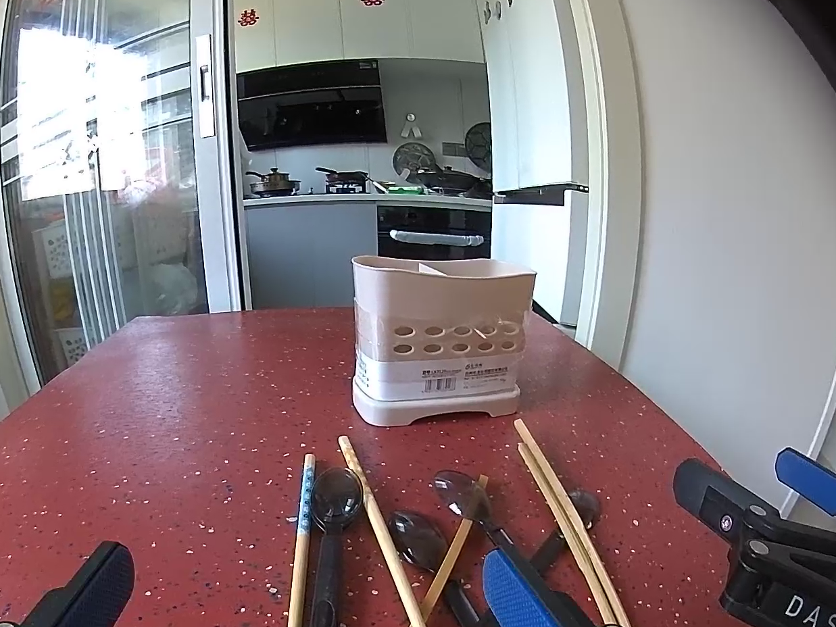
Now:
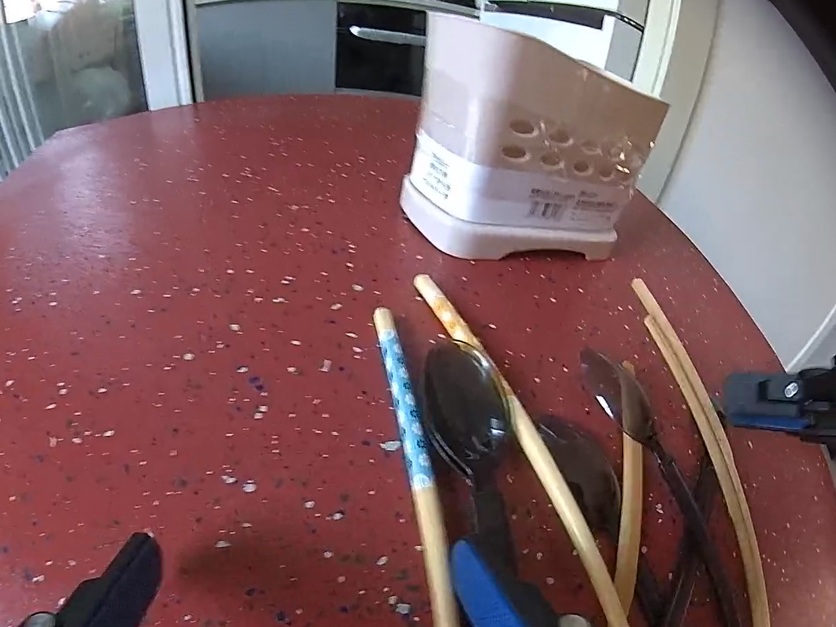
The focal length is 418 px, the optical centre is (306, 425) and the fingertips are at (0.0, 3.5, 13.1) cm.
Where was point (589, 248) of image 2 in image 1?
[489, 406]
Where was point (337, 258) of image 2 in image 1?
[297, 429]
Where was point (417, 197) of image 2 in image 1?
[356, 388]
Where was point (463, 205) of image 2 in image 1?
[376, 390]
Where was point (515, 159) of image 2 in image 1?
[404, 353]
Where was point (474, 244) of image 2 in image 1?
[387, 416]
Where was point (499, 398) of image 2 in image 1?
[357, 494]
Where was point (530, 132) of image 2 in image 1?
[410, 332]
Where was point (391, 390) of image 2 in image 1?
[300, 494]
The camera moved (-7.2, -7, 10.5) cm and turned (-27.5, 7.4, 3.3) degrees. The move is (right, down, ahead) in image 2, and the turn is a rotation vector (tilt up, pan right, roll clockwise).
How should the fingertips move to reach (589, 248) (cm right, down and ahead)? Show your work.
Same point in image 1: (489, 406)
Lens distortion: too large to triangulate
Estimated depth ≈ 20.6 cm
Right of the camera ≈ 18.3 cm
Down from the camera ≈ -11.4 cm
From the fingertips = (right, down, depth) − fingertips = (18.3, -11.4, 20.6) − (0.0, 3.5, 13.1) = (18.3, -14.9, 7.5) cm
Is that point where the fingertips would close? no
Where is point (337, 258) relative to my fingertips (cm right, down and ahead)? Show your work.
Same point in image 1: (297, 429)
Lens distortion: small
Without the rotation = (297, 429) rotated by (27.5, -7.4, -3.3) degrees = (231, 213)
Shift in x = 231 − 337 = -106 px
Pixels from centre = 231 − 306 = -75 px
Depth = (focal length × move right − pixels from centre × move ahead) / shift = (418 × (-7.2) − (-75) × 10.5) / (-106) = (-3009.6 − (-787.5)) / (-106) = -2222.1 / (-106) = 21.0 cm
Right of the camera ≈ 1.7 cm
Down from the camera ≈ -8.8 cm
From the fingertips = (right, down, depth) − fingertips = (1.7, -8.8, 21.0) − (0.0, 3.5, 13.1) = (1.7, -12.3, 7.9) cm
Is that point where the fingertips would close? no
